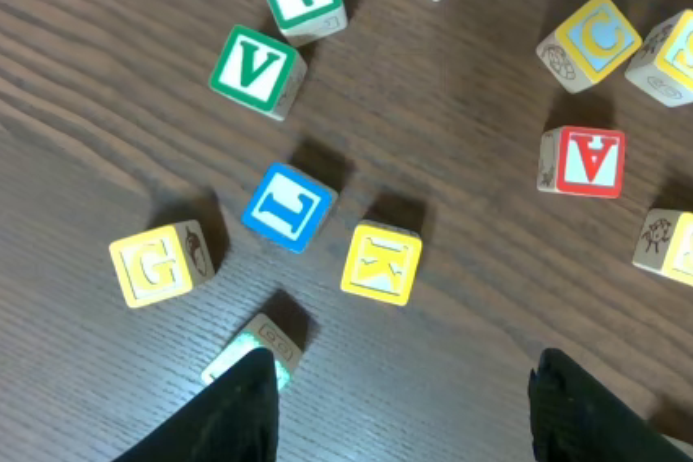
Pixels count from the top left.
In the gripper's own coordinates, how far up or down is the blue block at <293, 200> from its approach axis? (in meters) down by 0.031 m
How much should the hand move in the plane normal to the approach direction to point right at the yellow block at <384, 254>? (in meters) left by 0.006 m, down by 0.052 m
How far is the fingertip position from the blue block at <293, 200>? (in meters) ~0.143 m
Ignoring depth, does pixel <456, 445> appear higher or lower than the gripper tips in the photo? lower
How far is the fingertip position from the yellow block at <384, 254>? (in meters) ~0.134 m
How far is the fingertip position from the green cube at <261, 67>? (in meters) ~0.168 m
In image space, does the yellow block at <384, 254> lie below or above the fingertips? above
